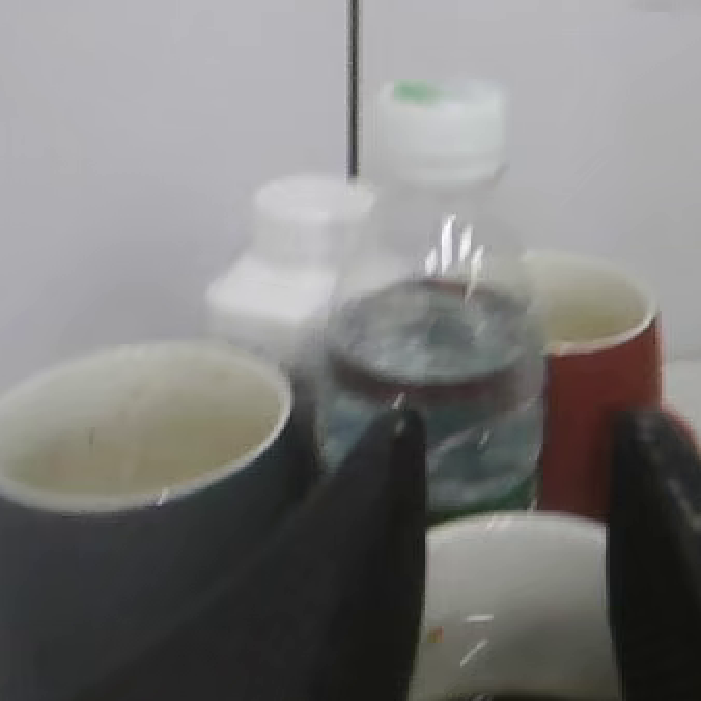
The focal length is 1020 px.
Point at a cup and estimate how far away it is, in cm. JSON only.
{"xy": [123, 478], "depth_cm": 29.7}
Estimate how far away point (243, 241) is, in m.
0.408
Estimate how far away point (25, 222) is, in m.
0.382
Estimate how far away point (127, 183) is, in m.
0.387
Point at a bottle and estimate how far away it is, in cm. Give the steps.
Location: (432, 332)
Opposite edges: (333, 306), (529, 295)
Apparent size = √((529 - 333)² + (306 - 295)²) = 196 px
Actual size ≈ 4.9 cm
Distance = focal length · actual size / apparent size = 1020 · 4.9 / 196 = 25.5 cm
